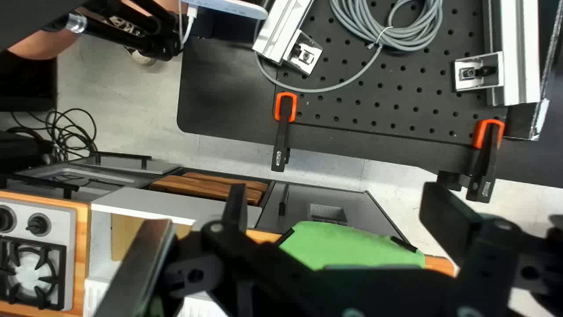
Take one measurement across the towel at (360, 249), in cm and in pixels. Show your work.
Real size ≈ 26.1 cm
Endpoints: (281, 242), (424, 256)
Size in pixels = √((424 − 281)² + (256 − 242)²) = 144 px
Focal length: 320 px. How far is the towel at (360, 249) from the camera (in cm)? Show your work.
Distance from the camera = focal length × real size ÷ size in pixels = 320 × 26.1 ÷ 144 = 58.0 cm
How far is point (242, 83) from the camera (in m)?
0.468
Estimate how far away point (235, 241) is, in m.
0.101
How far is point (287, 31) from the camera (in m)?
0.411
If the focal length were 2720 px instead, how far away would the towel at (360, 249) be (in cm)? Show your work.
Distance from the camera = focal length × real size ÷ size in pixels = 2720 × 26.1 ÷ 144 = 493.0 cm
